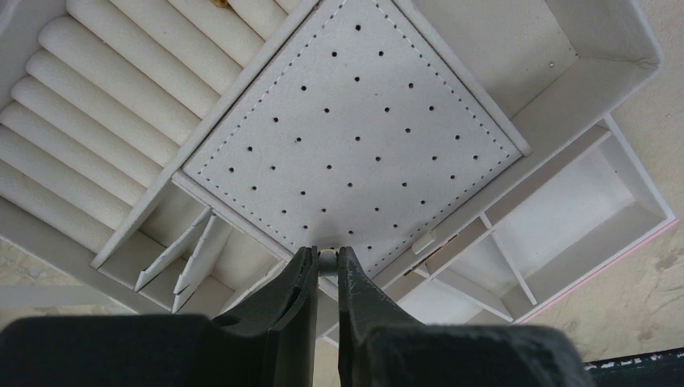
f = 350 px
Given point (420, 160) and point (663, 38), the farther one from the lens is point (663, 38).
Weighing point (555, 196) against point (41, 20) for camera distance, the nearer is point (41, 20).
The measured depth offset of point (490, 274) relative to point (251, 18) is 5.2 in.
